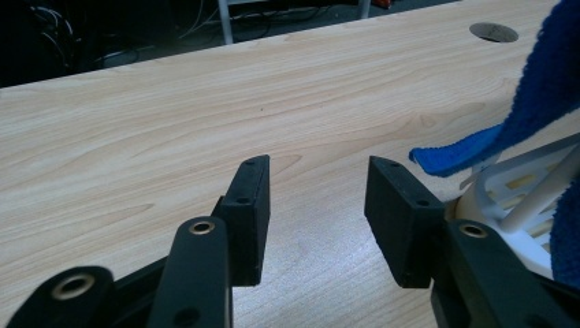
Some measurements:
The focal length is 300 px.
(1) Which object has the greater depth, the point at (96, 274) or the point at (86, 93)? Answer in a sentence.
Solution: My answer is the point at (86, 93).
(2) Depth estimate for the point at (534, 17), please. Answer in a sentence.
Solution: The depth is 352 mm.
(3) I want to know how far the point at (400, 181) is from the camera. Answer in a sentence.
Solution: It's about 86 mm away.
(4) From this vantage point, how far off is the point at (14, 51)? Tell me briefly.
Solution: Roughly 963 mm.
